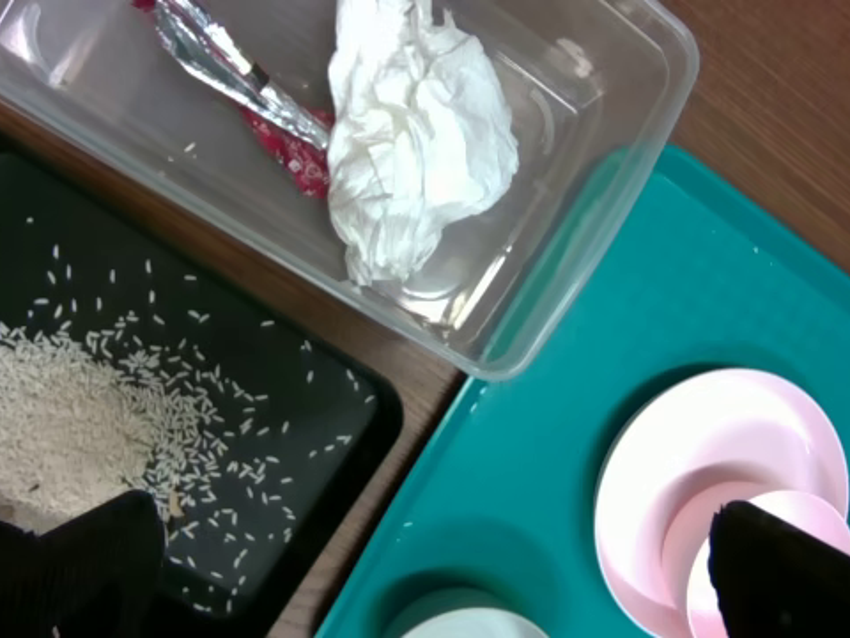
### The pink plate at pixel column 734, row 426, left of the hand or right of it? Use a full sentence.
The lateral correction needed for the pink plate at pixel column 734, row 426 is to the right.

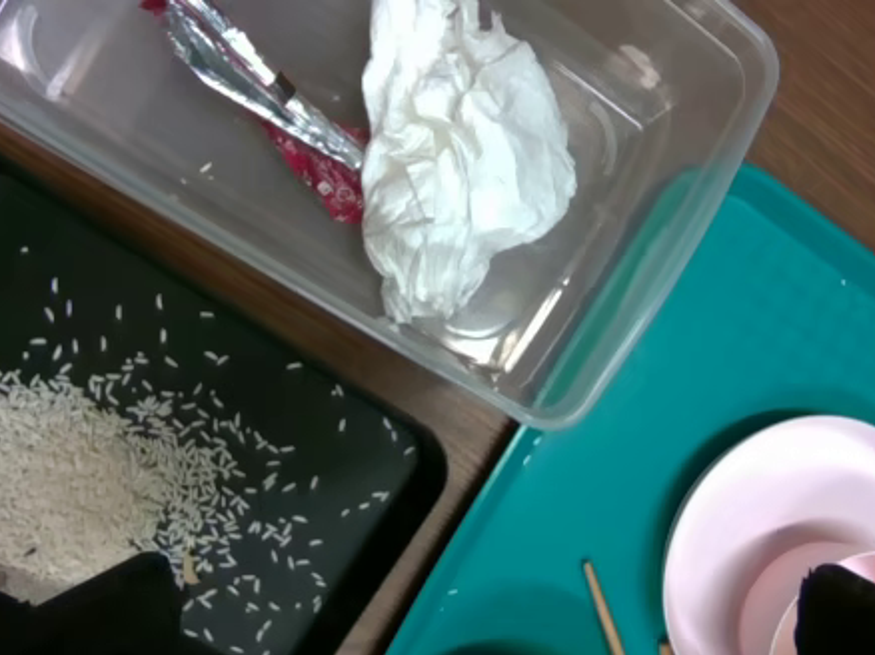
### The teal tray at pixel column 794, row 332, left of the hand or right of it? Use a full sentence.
The lateral correction needed for the teal tray is to the right.

